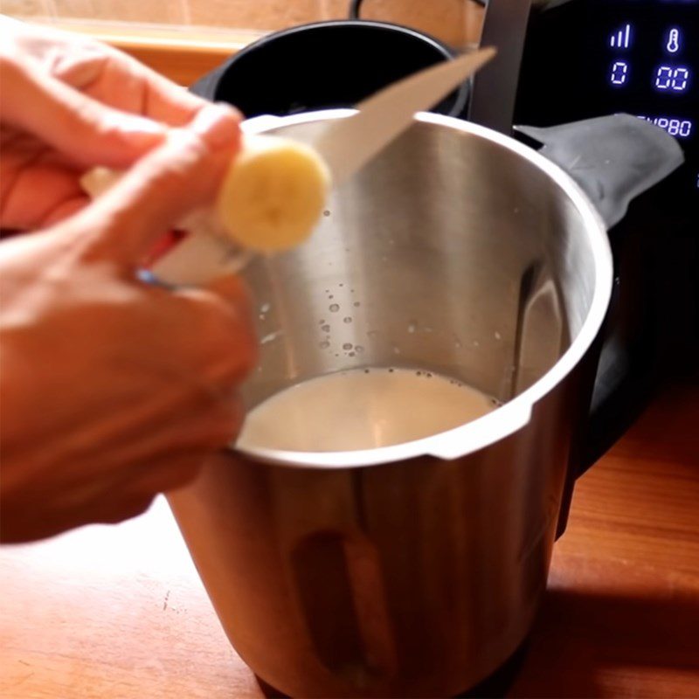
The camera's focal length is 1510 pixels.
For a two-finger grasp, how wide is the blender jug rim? 14.8 centimetres
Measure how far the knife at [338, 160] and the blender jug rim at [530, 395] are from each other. 10.9 centimetres
